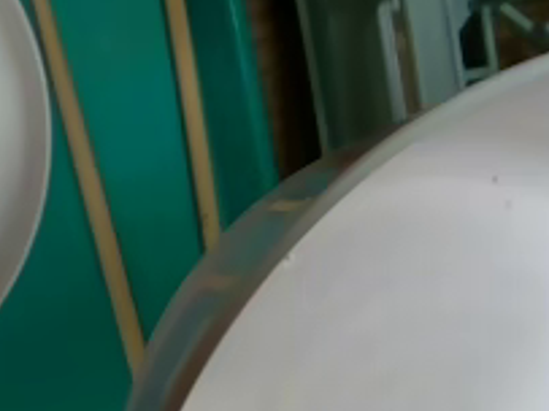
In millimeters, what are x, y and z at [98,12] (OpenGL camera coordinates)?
(-58, 64, -286)

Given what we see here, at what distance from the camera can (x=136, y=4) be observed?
0.947ft

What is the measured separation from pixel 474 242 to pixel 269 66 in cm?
18.2

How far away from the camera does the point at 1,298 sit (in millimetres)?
266

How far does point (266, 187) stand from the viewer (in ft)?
0.952

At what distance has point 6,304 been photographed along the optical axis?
11.21 inches

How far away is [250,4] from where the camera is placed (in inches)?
11.61

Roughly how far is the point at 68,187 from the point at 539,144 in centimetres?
19.4

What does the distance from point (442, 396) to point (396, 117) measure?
12.2cm

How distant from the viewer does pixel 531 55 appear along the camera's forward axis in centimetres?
30.9

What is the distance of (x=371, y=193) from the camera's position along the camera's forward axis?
11.8cm

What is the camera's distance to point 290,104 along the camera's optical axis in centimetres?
29.9

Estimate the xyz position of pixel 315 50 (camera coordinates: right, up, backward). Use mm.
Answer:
(11, 45, -262)

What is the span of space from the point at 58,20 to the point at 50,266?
0.268 ft

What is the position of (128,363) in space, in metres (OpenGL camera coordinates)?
(-0.050, -0.054, -0.295)

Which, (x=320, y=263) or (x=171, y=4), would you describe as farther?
(x=171, y=4)

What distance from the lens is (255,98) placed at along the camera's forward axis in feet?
0.944

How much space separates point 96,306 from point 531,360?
7.32 inches

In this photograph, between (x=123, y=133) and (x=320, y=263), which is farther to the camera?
(x=123, y=133)
